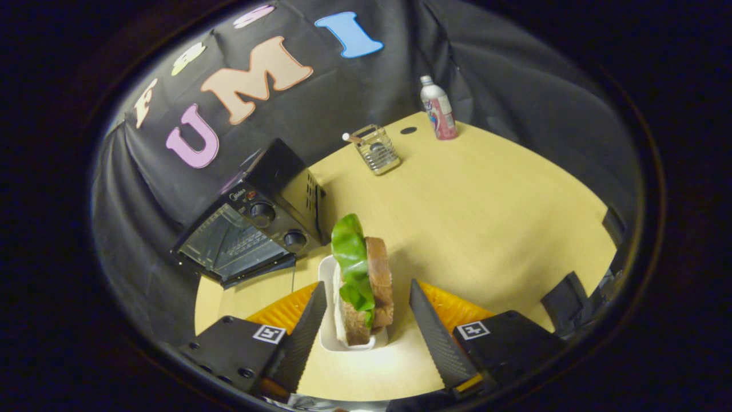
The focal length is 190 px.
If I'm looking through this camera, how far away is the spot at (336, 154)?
roughly 0.639 m
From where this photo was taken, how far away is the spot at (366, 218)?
roughly 0.339 m
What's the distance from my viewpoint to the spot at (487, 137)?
roughly 0.354 m
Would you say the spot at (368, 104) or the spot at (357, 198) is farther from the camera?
the spot at (368, 104)
